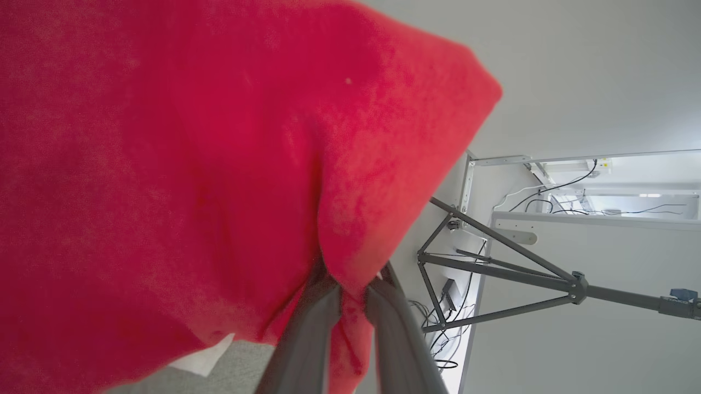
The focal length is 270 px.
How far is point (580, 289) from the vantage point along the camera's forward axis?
0.487 meters

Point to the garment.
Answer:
(164, 163)
